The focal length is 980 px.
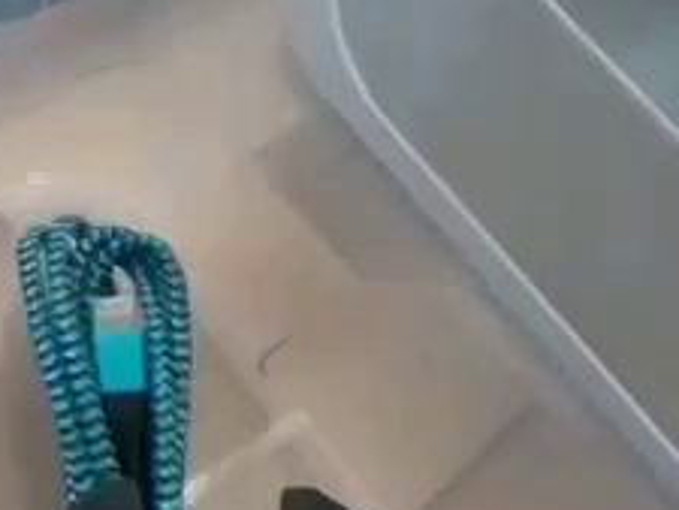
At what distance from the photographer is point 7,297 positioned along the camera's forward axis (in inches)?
5.58

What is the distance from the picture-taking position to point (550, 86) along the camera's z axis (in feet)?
0.580

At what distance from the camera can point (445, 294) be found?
17.8 centimetres

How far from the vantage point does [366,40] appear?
0.667 feet

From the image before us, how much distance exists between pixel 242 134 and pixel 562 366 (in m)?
0.069

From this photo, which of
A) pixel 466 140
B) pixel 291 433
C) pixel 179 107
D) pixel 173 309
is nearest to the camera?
pixel 173 309

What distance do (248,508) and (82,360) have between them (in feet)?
0.128

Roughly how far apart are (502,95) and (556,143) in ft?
0.042

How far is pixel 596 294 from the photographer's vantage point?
190 millimetres

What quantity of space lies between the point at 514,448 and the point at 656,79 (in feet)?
0.335

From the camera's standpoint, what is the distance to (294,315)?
0.163 meters

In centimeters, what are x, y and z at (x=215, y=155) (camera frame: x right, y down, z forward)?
(-2.2, -1.7, 17.2)

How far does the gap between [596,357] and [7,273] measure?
0.110 m

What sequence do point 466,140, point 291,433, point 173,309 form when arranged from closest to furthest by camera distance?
point 173,309
point 291,433
point 466,140

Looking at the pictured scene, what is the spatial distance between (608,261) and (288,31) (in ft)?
0.235

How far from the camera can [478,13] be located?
180 millimetres

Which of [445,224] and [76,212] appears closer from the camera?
[76,212]

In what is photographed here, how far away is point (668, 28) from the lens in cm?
24.3

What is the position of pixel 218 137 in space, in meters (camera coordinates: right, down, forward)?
(-0.022, -0.021, 0.174)

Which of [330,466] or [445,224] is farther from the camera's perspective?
[445,224]

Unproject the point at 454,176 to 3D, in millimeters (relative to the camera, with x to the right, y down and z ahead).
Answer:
(21, -15, 201)

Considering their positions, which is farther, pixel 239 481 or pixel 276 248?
pixel 276 248

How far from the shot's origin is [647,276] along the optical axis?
0.181 meters
